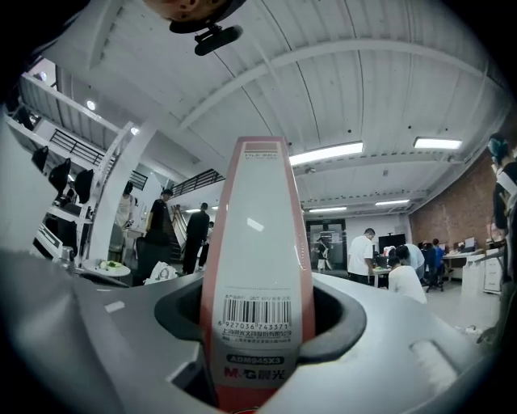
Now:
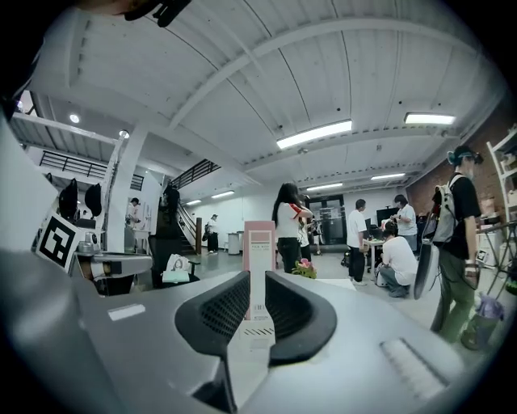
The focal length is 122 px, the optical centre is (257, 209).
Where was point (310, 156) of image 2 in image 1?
[316, 177]
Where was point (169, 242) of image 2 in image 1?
[158, 249]
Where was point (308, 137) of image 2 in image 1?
[317, 157]
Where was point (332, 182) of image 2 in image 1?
[336, 205]
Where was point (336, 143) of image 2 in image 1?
[344, 165]
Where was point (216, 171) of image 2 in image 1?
[219, 182]
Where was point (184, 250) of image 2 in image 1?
[173, 258]
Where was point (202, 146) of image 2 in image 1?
[209, 154]
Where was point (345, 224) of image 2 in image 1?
[346, 249]
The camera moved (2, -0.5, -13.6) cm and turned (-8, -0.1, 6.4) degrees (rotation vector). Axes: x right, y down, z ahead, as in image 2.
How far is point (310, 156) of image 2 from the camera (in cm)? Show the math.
Match in image 1: (316, 177)
Lens distortion: too large to triangulate
Depth by eye ≈ 282.9 cm
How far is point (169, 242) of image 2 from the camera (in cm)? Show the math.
Match in image 1: (158, 249)
Lens distortion: too large to triangulate
Depth by eye ≈ 157.1 cm
